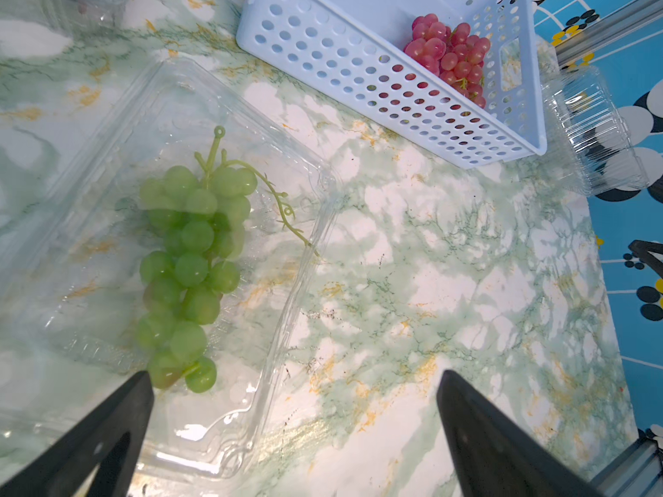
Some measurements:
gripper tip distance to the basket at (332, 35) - 8.6 inches
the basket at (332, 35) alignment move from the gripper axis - right by 1.3 inches, up by 4.1 inches
